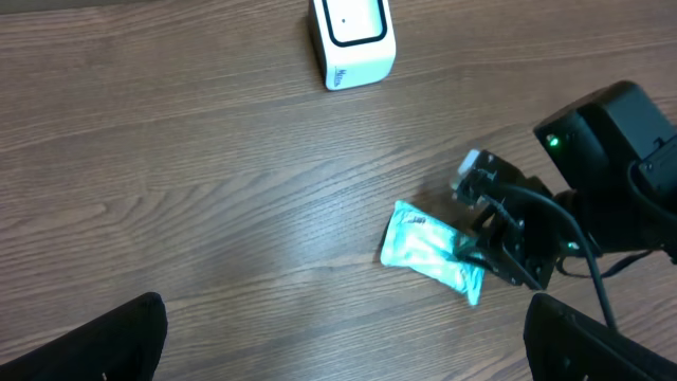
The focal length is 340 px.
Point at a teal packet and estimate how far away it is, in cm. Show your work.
Position in the image: (421, 243)
Opposite edges: (387, 230), (483, 274)
Apparent size = √((483 − 387)² + (274 − 230)²) = 106 px
Physical size ≈ 13.1 cm
Distance = focal length × physical size / apparent size = 340 × 13.1 / 106 = 42.0 cm
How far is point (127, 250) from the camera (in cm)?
38.1
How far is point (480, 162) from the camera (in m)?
0.329
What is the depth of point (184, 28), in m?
0.444
